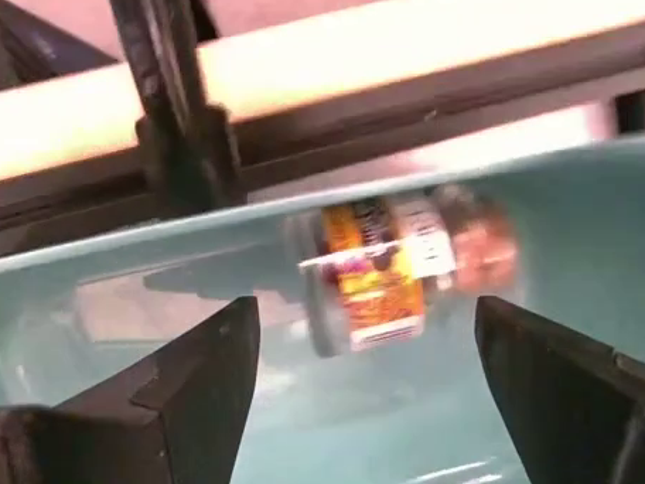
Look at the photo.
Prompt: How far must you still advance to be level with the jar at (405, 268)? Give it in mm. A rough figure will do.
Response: Estimated 9 millimeters.

